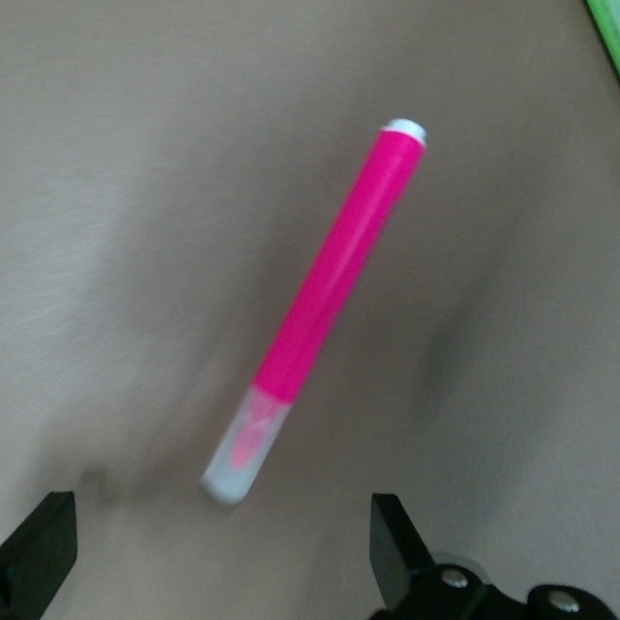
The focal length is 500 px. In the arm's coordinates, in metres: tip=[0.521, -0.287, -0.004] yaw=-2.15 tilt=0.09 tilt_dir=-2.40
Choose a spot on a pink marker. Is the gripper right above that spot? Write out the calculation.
Pink marker: at (397, 151)
Where the gripper would land: (224, 501)
Offset right in the picture ≈ 0.055 m
Offset up in the picture ≈ 0.111 m
Picture right, in the arm's axes = (cos(yaw), sin(yaw)) = (cos(-2.15), sin(-2.15)) = (-0.547, -0.837)
Picture up, in the arm's axes = (-sin(yaw), cos(yaw)) = (0.837, -0.547)
Move = offset right · picture right + offset up · picture up = 0.055 · (-0.547, -0.837) + 0.111 · (0.837, -0.547) = (0.063, -0.107) m
Target = tip + move = (0.521, -0.287) + (0.063, -0.107) = (0.584, -0.394) m
Length of the move = √(0.063² + (-0.107)²) = 0.124 m
Lined up (within 0.02 m)? 0.124 ≥ 0.02, so no
